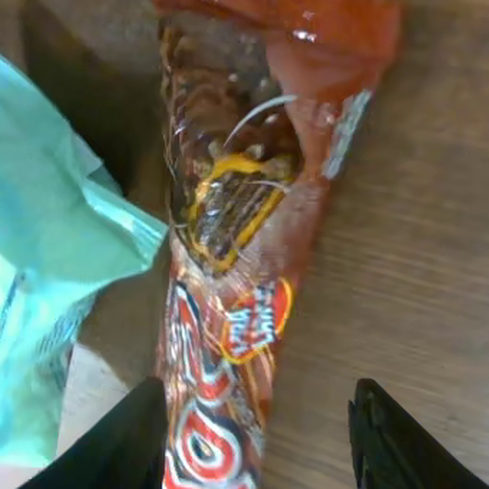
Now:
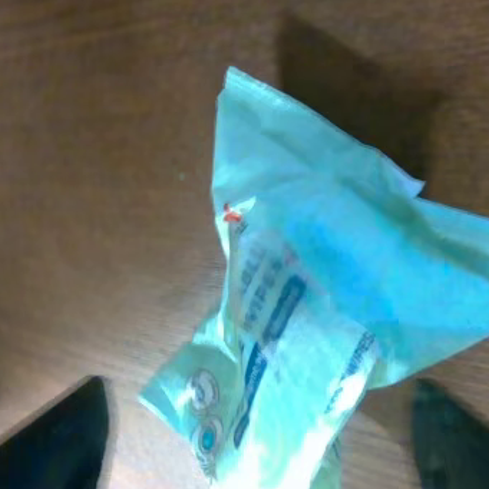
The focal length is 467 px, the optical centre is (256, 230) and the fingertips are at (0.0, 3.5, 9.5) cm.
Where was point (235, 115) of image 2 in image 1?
out of view
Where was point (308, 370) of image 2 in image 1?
out of view
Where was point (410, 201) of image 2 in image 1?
[81, 176]
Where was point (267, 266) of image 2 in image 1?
out of view
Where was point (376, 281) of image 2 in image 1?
[40, 235]
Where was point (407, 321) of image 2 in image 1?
[52, 267]
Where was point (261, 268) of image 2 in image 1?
out of view
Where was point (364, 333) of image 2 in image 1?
[17, 274]
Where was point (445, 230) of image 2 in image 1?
[96, 201]
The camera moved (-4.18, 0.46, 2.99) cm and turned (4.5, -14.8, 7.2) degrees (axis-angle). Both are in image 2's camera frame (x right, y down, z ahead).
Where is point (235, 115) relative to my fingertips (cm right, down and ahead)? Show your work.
In image 1: out of view, so can't triangulate
Estimated depth ~ 10.9 cm
Right of the camera = (x - centre x) * depth / focal length = (235 - 256) * 10.9 / 467 = -0.5 cm
Down from the camera = (y - centre y) * depth / focal length = (115 - 230) * 10.9 / 467 = -2.7 cm
Offset = (right, down, depth) - fingertips = (-0.5, -2.7, 10.9) - (0.0, 3.5, 9.5) = (-0.5, -6.2, 1.4) cm
Would the fingertips close on that exact spot? no
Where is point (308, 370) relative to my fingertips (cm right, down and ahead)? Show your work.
In image 1: out of view, so can't triangulate
Estimated depth ~ 8.7 cm
Right of the camera = (x - centre x) * depth / focal length = (308 - 256) * 8.7 / 467 = 1.0 cm
Down from the camera = (y - centre y) * depth / focal length = (370 - 230) * 8.7 / 467 = 2.6 cm
Offset = (right, down, depth) - fingertips = (1.0, 2.6, 8.7) - (0.0, 3.5, 9.5) = (1.0, -0.9, -0.8) cm
Would the fingertips close on that exact spot? maybe
